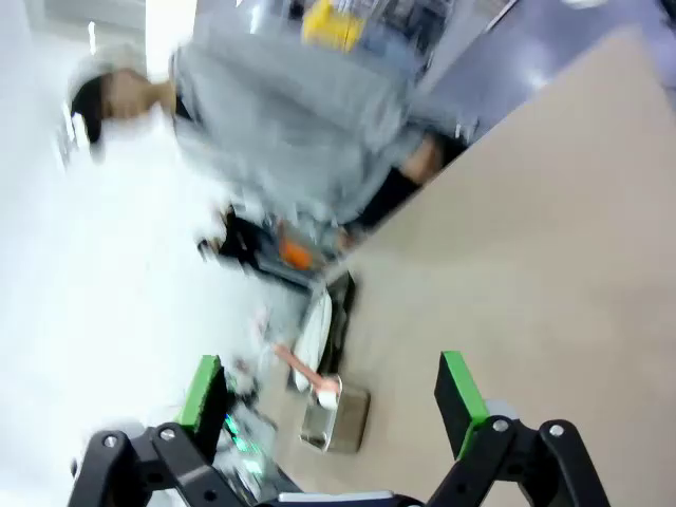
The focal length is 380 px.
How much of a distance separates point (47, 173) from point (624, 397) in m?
4.445

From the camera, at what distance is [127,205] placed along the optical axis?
11.815 feet

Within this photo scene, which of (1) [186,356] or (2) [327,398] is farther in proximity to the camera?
(1) [186,356]

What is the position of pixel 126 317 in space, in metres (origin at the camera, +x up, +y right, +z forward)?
(-0.586, -2.185, 3.489)

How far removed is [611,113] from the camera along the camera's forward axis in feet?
0.946

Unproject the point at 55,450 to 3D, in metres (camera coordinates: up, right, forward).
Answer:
(-1.950, -2.907, 2.786)

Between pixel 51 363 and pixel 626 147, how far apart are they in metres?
4.316

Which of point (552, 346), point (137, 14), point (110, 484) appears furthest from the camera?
point (137, 14)

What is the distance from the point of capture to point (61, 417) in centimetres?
291.3

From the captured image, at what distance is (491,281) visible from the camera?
40.9 cm

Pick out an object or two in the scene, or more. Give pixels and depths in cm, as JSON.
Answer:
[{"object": "table", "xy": [507, 233], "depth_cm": 40.8}]

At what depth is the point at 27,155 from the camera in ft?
9.653

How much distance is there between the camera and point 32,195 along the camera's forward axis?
9.815 ft

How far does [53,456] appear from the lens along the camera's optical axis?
2.761m

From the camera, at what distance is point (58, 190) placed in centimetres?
316.5

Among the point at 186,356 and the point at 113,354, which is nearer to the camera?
the point at 113,354

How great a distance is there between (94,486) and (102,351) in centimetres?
410.5

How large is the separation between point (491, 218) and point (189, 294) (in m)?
3.991
